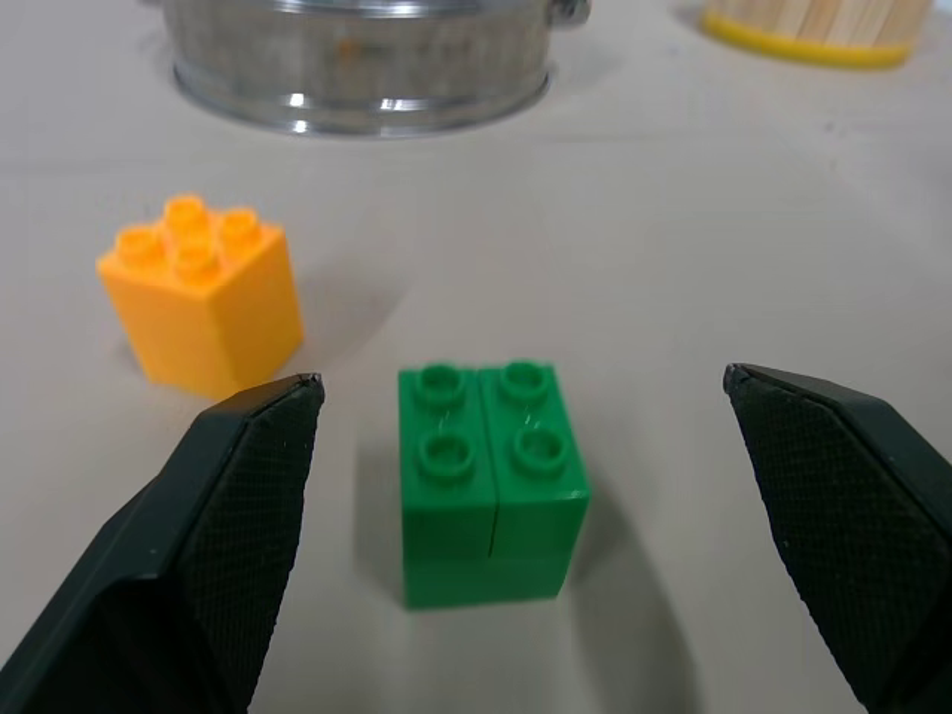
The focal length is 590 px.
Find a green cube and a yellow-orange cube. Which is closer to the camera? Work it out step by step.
Green cube: at (448, 484), depth ≈ 9.9 cm
Yellow-orange cube: at (200, 283), depth ≈ 13.2 cm
Depths: 9.9 < 13.2
Closer: green cube
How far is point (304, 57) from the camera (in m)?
0.262
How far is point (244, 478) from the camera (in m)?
0.069
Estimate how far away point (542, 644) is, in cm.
11.7
